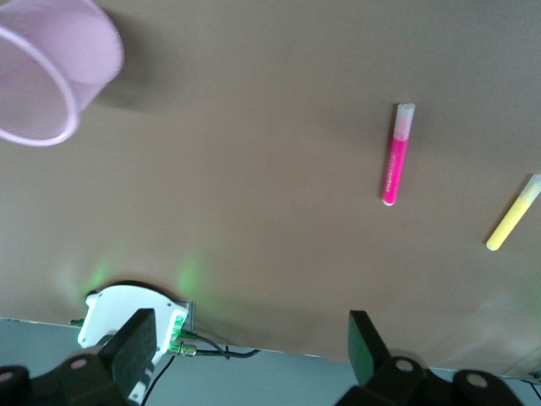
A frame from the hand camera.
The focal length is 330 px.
Query: What's the distance from my viewpoint to the point at (355, 57)?
Result: The point at (355, 57) sits about 284 mm away.
Query: Tell me the distance from the viewpoint to the point at (217, 15).
Result: It's about 265 mm away.
Query: So how far away from us is the point at (97, 96) in this picture?
Result: Roughly 321 mm from the viewpoint.
Query: farther from camera: the point at (128, 55) or the point at (12, 192)?
Result: The point at (12, 192) is deeper.
Query: Quick one: depth of the point at (233, 259)?
Result: It's roughly 503 mm from the lens.
